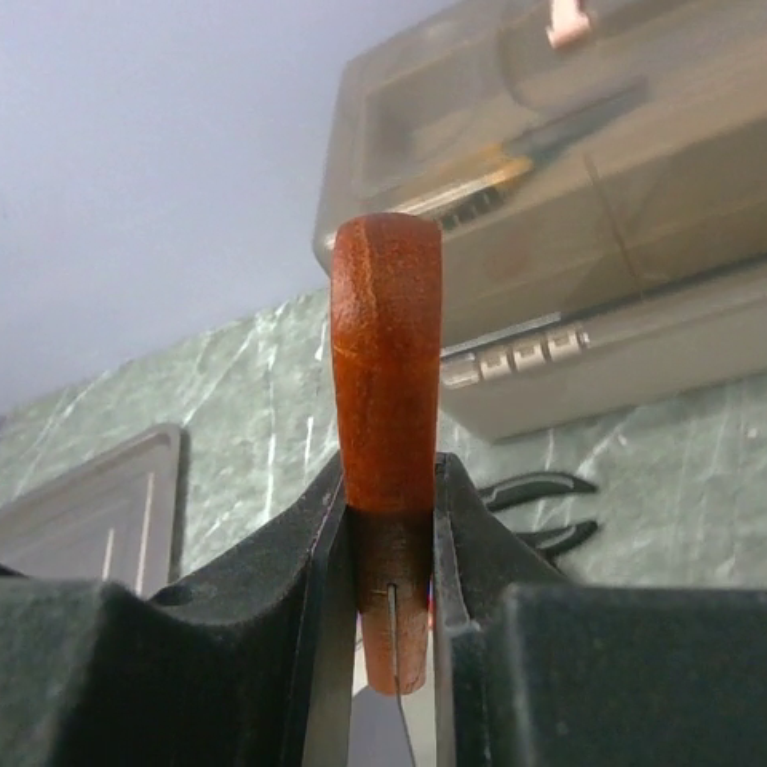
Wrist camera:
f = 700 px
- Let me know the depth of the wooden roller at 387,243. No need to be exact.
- 3 inches
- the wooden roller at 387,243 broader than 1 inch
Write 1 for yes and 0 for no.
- 0
